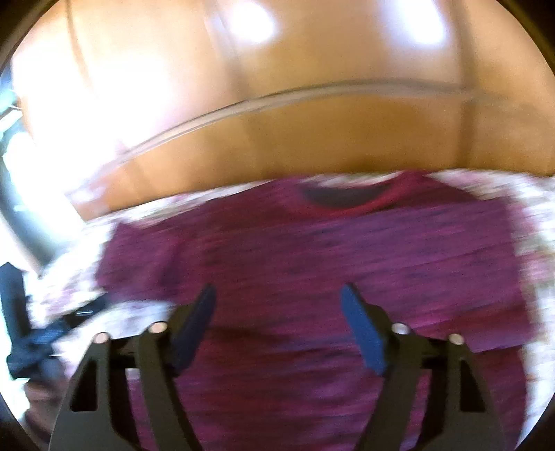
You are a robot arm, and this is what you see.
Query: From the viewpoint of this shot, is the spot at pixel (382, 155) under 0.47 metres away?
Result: Yes.
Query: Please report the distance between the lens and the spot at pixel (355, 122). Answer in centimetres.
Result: 30 centimetres.
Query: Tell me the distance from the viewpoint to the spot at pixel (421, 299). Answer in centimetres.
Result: 14 centimetres.
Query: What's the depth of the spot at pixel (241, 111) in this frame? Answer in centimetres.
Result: 32 centimetres.
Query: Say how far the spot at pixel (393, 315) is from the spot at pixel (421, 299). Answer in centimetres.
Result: 3 centimetres.
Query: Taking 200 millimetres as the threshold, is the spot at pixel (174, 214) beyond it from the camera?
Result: Yes.
